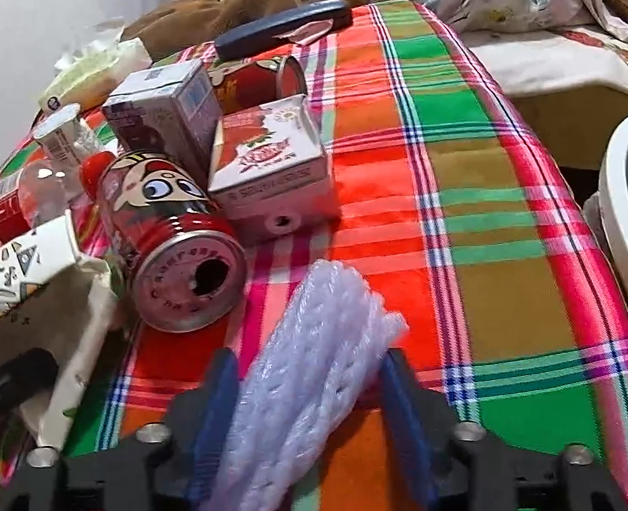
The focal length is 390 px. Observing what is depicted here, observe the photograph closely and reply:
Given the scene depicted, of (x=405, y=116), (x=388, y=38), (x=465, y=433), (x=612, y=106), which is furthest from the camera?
(x=612, y=106)

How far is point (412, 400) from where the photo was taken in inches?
3.52

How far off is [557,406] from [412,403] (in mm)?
58

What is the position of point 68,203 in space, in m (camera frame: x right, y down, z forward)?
(-0.186, -0.041, 0.248)

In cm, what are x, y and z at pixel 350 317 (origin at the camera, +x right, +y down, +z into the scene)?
(1.1, 1.9, 11.5)

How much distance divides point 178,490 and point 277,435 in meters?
0.04

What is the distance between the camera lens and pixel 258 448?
9.5cm

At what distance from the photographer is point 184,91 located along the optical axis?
16.5 cm

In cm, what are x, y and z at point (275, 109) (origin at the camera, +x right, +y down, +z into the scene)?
(-2.0, -7.7, 19.2)

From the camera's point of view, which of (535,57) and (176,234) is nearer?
(176,234)

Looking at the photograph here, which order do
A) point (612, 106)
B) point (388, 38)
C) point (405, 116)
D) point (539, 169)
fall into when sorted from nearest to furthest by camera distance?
point (539, 169) < point (405, 116) < point (388, 38) < point (612, 106)

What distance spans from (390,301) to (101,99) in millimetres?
428

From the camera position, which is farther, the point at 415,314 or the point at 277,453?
the point at 415,314

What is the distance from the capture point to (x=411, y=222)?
0.16 meters

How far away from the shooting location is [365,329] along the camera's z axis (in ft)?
0.38

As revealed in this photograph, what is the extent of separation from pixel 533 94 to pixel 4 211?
23.83 inches

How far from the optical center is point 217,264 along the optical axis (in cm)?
14.3

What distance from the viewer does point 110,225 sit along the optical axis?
0.473ft

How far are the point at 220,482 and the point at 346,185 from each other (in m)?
0.14

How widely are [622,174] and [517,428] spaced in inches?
5.37

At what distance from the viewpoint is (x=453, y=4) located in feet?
1.55

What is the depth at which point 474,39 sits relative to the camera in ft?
1.69

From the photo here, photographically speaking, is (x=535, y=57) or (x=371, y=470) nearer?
(x=371, y=470)
